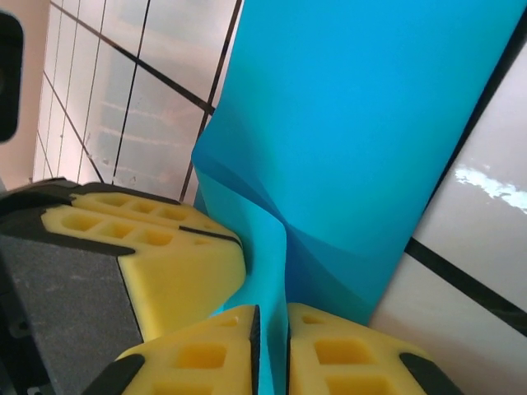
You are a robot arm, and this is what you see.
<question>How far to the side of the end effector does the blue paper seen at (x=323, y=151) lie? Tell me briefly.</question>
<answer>0.6 inches to the right, roughly.</answer>
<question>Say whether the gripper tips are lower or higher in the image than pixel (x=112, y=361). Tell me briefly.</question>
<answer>In the image, the gripper tips appear higher than pixel (x=112, y=361).</answer>
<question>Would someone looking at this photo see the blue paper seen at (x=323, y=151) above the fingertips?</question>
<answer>Yes.</answer>
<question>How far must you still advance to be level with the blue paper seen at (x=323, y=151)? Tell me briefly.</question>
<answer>Roughly 0.9 inches.</answer>
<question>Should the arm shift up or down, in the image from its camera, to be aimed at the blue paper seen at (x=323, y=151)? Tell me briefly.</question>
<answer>Up from the camera's view.</answer>
